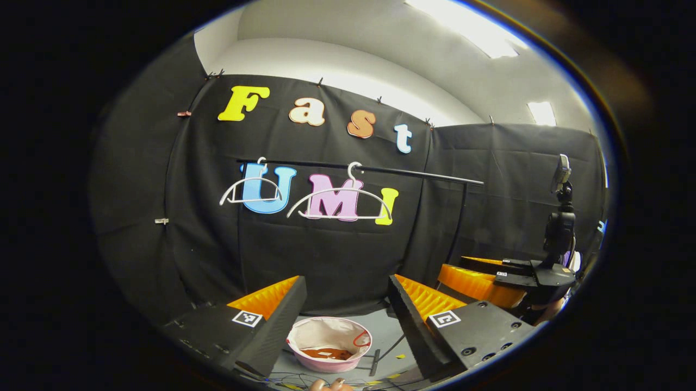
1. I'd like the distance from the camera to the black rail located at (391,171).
about 49.8 centimetres
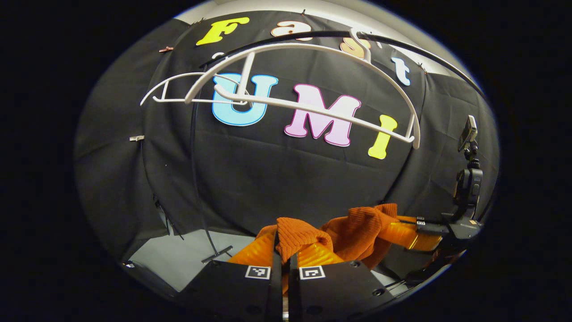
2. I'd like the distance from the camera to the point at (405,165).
about 77.0 centimetres
